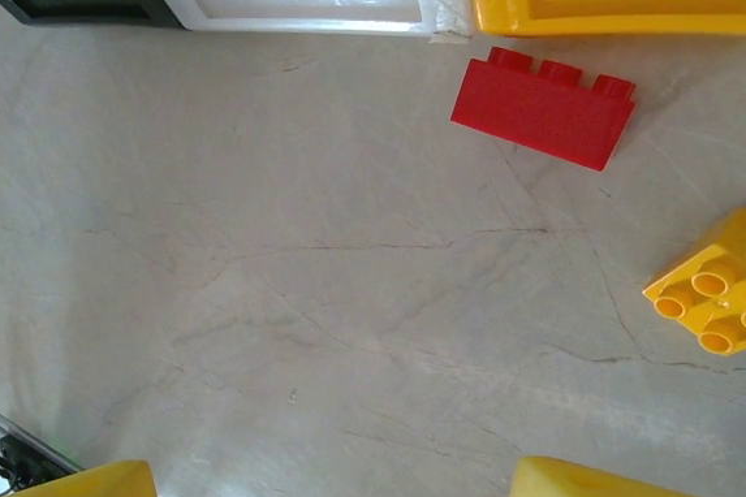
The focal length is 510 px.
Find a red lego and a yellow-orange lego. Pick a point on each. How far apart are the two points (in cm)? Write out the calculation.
Red lego: pixel (539, 109), depth ≈ 14.8 cm
Yellow-orange lego: pixel (701, 292), depth ≈ 14.8 cm
Offset in the image plane ≈ 7.1 cm
Depth offset = 14.8 − 14.8 = 0.0 cm
Total distance = √(offset in the image plane² + depth offset²) = √(7.1² + 0.0²) = 7.1 cm
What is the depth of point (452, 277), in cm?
21.2
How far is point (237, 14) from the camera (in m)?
0.19
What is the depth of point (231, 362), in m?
0.30
